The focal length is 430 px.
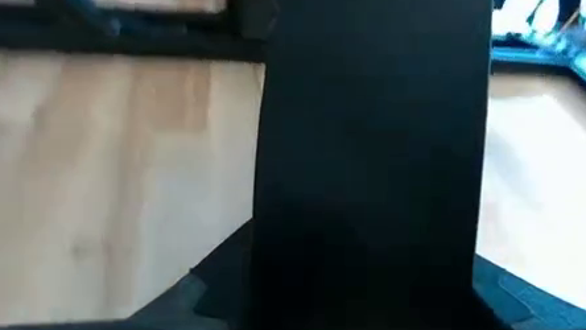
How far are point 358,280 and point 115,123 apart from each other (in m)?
0.295

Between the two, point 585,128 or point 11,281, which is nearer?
point 11,281

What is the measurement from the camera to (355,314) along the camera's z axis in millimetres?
75

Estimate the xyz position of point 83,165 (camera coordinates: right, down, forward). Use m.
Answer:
(-0.139, 0.000, 0.288)

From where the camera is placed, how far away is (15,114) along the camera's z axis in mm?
319

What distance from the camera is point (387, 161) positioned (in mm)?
73

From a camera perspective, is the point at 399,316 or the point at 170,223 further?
the point at 170,223

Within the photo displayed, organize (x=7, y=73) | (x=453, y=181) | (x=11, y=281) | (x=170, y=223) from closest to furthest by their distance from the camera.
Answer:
1. (x=453, y=181)
2. (x=11, y=281)
3. (x=170, y=223)
4. (x=7, y=73)

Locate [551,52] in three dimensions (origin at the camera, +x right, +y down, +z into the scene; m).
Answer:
(0.302, -0.132, 0.491)

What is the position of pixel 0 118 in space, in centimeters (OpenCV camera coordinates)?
(-21.2, -3.4, 31.4)

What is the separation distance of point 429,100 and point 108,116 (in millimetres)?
307

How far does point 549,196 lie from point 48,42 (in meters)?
0.441

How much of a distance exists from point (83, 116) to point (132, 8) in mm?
175

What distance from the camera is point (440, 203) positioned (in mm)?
72

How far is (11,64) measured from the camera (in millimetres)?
368

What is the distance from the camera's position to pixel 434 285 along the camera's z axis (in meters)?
0.073

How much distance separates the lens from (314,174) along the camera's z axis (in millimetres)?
76

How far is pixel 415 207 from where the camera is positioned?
0.238 feet

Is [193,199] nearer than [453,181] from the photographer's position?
No

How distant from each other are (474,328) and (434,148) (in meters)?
0.029

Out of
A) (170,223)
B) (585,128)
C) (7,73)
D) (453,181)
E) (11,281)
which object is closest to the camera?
(453,181)

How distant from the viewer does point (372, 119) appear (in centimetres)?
7.4
